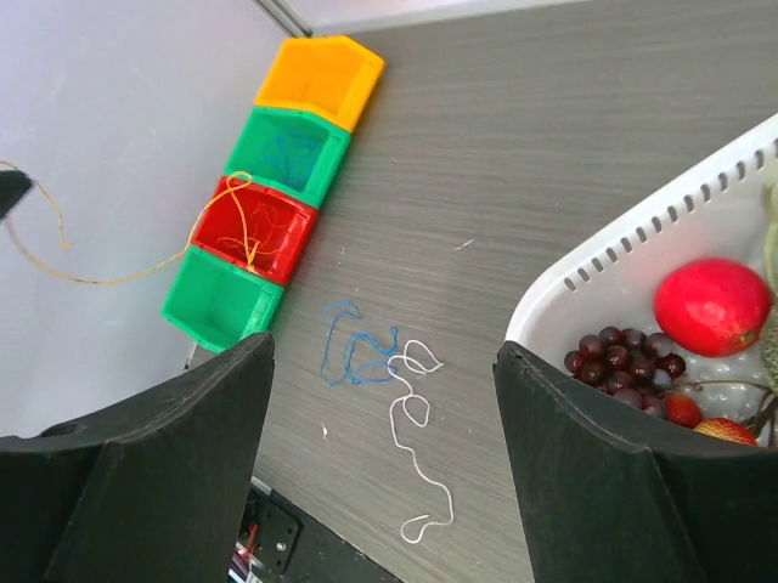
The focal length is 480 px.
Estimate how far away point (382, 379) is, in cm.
58.0
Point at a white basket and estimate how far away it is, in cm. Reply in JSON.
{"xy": [709, 213], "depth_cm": 33.5}
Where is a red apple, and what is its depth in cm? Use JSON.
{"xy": [711, 304], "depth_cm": 35.3}
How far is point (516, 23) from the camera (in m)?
0.616
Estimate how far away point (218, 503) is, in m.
0.104
